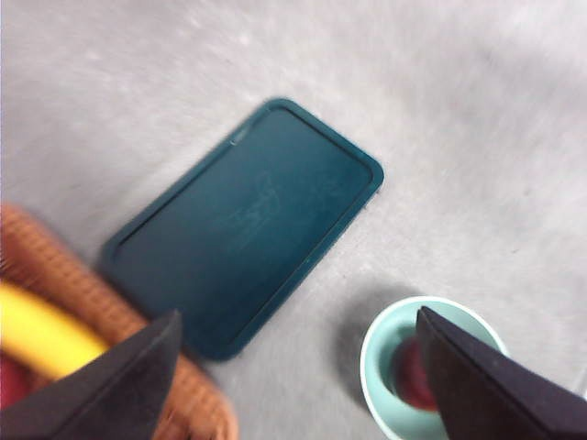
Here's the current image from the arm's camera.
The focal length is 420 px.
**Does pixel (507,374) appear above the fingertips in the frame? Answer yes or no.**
No.

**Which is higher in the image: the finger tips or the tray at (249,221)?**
In the image, the tray at (249,221) appears higher than the finger tips.

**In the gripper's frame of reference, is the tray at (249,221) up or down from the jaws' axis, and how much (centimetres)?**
The up/down offset of the tray at (249,221) from the tool axis, in gripper coordinates, is 7.6 centimetres down.

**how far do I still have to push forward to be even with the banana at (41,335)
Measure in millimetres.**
Something like 160 millimetres.

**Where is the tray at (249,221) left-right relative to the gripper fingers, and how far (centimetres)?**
Around 5.3 centimetres to the left.

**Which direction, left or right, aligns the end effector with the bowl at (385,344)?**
I'm going with right.

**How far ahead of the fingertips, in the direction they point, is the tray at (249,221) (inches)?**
About 11.2 inches.

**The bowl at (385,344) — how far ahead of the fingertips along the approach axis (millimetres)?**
208 millimetres in the pointing direction.

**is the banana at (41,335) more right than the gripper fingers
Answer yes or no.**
No.

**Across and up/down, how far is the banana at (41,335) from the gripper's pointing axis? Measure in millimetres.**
Shift 196 millimetres to the left and 120 millimetres down.

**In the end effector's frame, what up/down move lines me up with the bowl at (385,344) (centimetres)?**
The up/down offset of the bowl at (385,344) from the tool axis, in the gripper frame, is 16.5 centimetres down.

